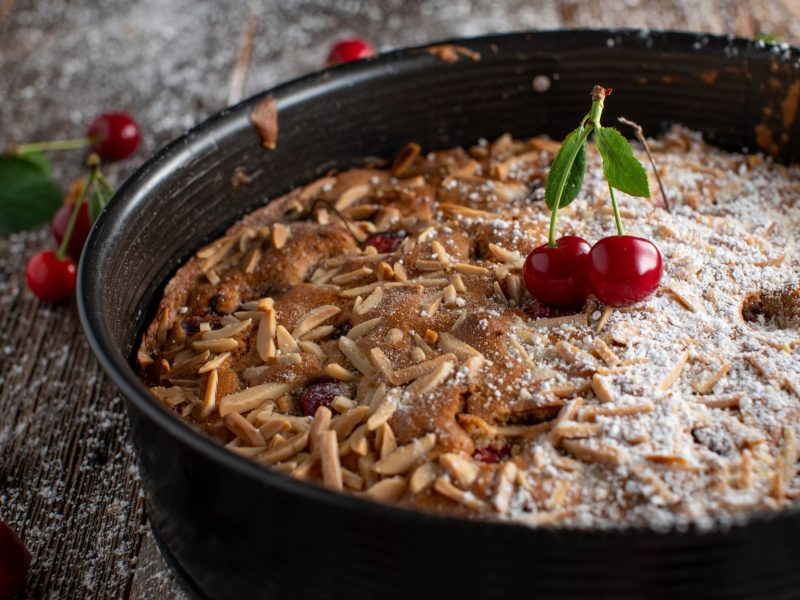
[request] How wide is the red cherry located at (624, 269), so I know how far to open the claw in cm?
[reply] ~2.2 centimetres.
[request] Distance between the red cherry located at (624, 269) and the pair of cherries located at (593, 271) please
Answer in cm.
[reply] ~0.9 centimetres.
[request] I'm curious how long the slivered almond topping located at (615, 411) is. Answer in cm.
[reply] ~2.1 centimetres.
[request] Tell me how long the pair of cherries located at (593, 271) is, end to end. Answer in cm.
[reply] ~4.2 centimetres.
[request] The leaf on cherry stem located at (567, 170) — how long is it in cm?
[reply] ~2.7 centimetres.
[request] What's the actual width across the cherry stem located at (563, 185) in cm?
[reply] ~0.2 centimetres.
[request] length the cherry stem located at (563, 185) please
Answer in cm.
[reply] ~4.0 centimetres.
[request] Tell me the distance from the viewpoint to the leaf on cherry stem located at (567, 170). Answer in cm.
[reply] ~43.7 centimetres.
